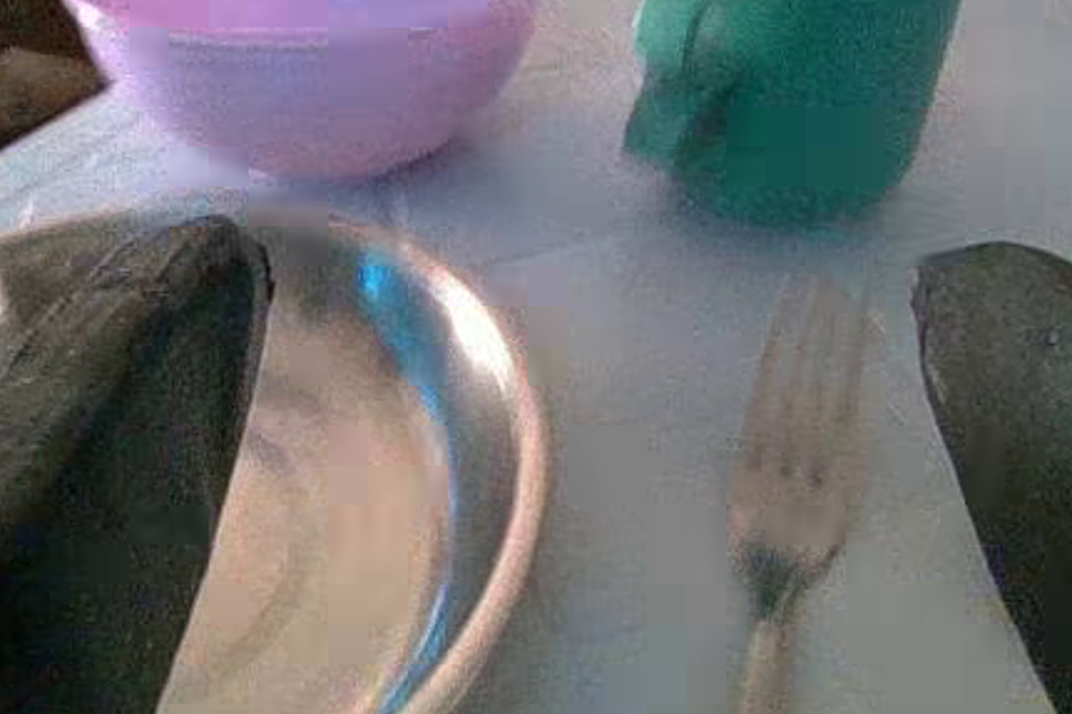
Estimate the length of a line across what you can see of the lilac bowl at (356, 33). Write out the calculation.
True size ~ 12.0 cm
Edge pixels: (83, 33), (531, 33)
Apparent size = 531 - 83 = 448 px
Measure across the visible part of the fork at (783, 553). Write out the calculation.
True size ~ 1.7 cm
Edge pixels: (732, 547), (826, 559)
Apparent size = sqrt((826 - 732)**2 + (559 - 547)**2) = 95 px
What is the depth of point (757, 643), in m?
0.178
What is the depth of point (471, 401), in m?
0.201
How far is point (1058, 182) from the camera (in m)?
0.300
